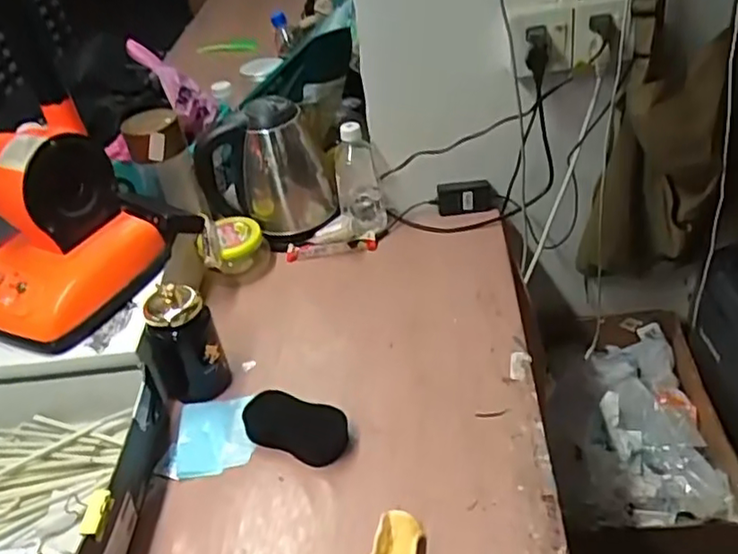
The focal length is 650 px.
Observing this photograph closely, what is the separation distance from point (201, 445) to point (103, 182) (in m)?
0.342

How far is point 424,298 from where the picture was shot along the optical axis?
36.24 inches

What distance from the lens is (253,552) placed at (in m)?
0.655

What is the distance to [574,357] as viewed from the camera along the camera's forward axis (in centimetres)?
117.5

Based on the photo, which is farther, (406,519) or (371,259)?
(371,259)

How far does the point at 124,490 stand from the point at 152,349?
177mm

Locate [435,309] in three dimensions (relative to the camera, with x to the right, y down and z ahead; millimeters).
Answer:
(93, 45, 899)

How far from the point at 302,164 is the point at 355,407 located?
397 mm

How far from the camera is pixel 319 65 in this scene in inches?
39.95

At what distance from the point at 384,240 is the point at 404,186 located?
0.099 metres

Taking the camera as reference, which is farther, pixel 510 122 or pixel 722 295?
pixel 722 295

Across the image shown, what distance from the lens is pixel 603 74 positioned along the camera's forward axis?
0.915m

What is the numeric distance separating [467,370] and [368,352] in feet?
0.443

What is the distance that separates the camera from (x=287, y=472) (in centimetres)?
72.4

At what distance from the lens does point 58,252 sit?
772mm

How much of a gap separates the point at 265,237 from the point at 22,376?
15.61 inches

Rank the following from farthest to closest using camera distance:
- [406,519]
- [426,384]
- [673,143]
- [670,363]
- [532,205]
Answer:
[670,363], [532,205], [673,143], [426,384], [406,519]

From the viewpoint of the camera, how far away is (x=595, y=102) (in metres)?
0.938

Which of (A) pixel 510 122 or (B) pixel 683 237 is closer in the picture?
(A) pixel 510 122

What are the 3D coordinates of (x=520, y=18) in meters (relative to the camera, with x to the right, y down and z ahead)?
(0.208, -0.353, 0.884)

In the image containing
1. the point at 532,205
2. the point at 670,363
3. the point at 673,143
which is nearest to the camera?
the point at 673,143

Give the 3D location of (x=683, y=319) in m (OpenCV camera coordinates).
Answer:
(0.605, 0.082, 1.242)

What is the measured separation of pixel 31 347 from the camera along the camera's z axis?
75.8cm
